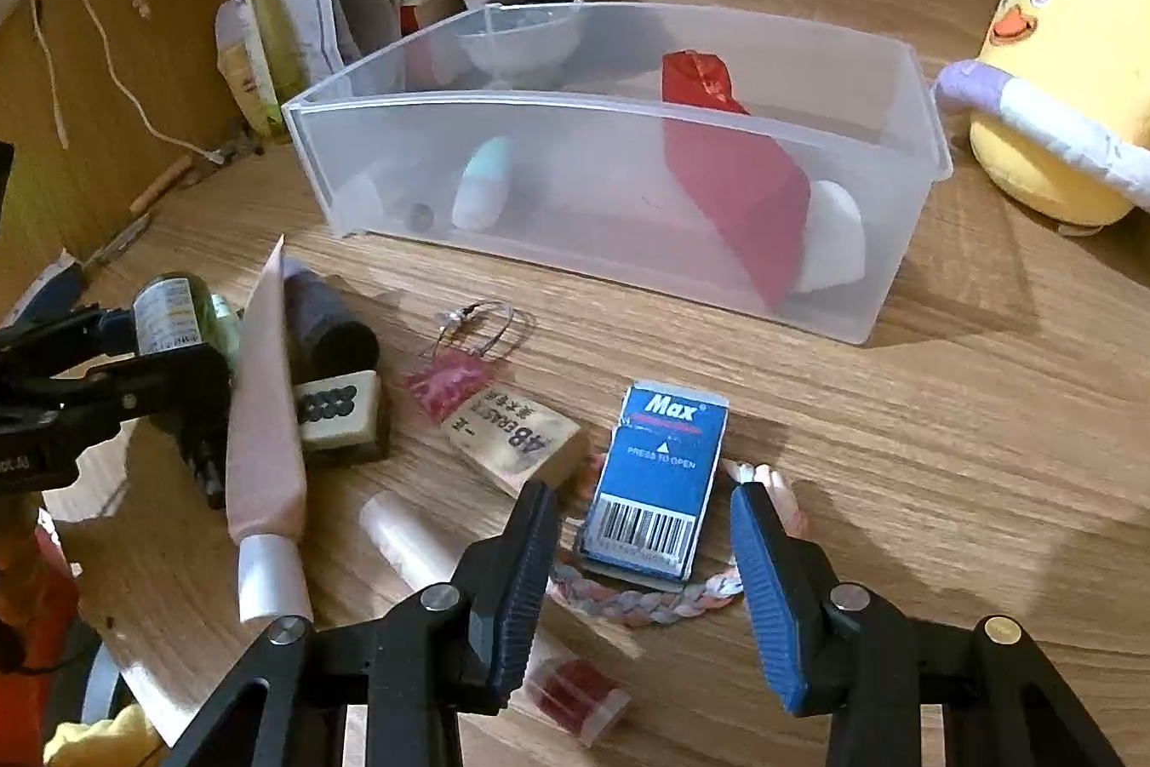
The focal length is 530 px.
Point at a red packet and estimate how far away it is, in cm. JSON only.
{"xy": [745, 181], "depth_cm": 14.1}
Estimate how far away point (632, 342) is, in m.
0.179
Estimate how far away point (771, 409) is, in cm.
15.8
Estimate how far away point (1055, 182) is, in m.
0.185
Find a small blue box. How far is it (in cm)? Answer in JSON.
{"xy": [641, 531], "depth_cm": 12.0}
